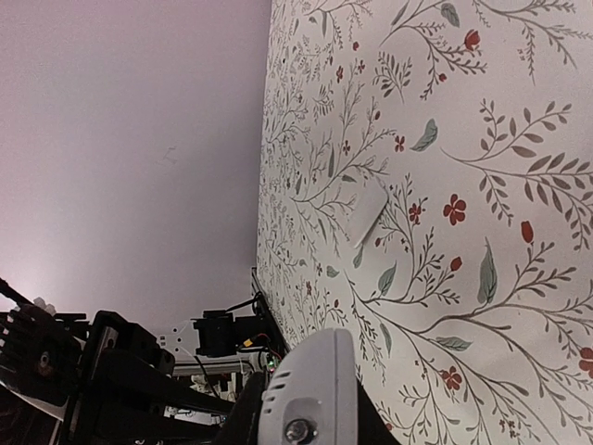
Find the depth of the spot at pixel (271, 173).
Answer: About 0.584 metres.
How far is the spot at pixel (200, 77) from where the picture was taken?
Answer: Somewhere near 0.648 metres.
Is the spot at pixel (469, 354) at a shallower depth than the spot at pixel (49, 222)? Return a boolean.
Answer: True
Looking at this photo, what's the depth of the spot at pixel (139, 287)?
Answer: Roughly 0.719 metres from the viewpoint.
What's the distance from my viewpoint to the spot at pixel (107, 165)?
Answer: 0.631 metres from the camera.
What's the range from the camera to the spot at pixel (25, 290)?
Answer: Roughly 0.616 metres.
